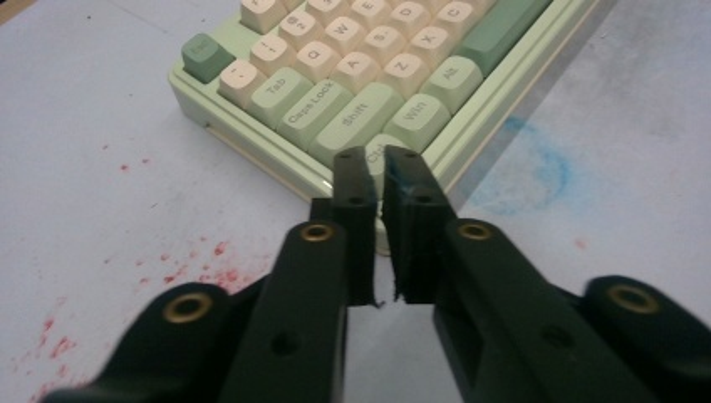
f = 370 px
Distance of the spot at (x=208, y=289) from the lens?
a: 3.3 cm b: 6.5 cm
b
how far away is the spot at (x=235, y=279) from the camera in this shot
a: 27.2 cm b: 15.0 cm
b
Measure the straight-line distance from the spot at (x=235, y=279) to the spot at (x=163, y=98).
a: 41.1 cm b: 19.1 cm c: 13.1 cm d: 28.0 cm
c
Find the distance between the spot at (x=203, y=22) and the camera.
a: 41.2 cm b: 14.6 cm c: 24.5 cm
c
